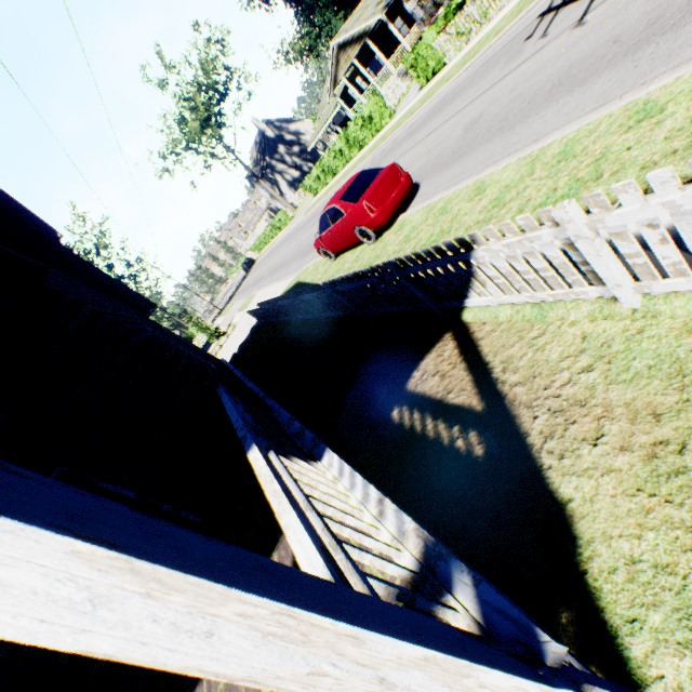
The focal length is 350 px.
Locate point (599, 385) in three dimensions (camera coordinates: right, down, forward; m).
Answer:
(2.19, 0.34, 2.99)

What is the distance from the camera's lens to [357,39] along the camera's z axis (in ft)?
96.8

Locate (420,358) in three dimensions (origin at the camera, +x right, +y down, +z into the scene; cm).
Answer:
(114, 19, 531)

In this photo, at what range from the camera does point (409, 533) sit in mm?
2336

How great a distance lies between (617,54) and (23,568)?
29.1ft

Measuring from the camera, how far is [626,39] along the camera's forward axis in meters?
5.75

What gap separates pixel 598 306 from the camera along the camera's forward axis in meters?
3.34

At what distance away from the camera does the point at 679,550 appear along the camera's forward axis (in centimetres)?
208

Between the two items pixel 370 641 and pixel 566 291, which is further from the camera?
pixel 566 291

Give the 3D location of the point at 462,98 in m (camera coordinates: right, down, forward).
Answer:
(4.00, -8.50, 11.90)

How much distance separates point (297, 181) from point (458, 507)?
202 ft

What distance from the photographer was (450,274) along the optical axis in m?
4.36

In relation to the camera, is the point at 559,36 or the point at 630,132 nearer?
the point at 630,132

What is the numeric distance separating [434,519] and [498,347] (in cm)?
208

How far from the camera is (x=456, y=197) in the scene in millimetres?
7348

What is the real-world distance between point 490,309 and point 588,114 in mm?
3813

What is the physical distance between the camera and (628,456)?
8.34ft

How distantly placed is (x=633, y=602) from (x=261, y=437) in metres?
2.89

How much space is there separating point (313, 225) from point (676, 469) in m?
24.9

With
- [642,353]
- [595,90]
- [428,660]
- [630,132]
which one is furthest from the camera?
[595,90]

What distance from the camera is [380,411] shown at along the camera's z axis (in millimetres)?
5359

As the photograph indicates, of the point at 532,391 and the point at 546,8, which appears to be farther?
the point at 546,8

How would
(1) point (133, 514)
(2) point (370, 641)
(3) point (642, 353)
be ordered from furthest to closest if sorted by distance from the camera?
(3) point (642, 353) > (2) point (370, 641) > (1) point (133, 514)
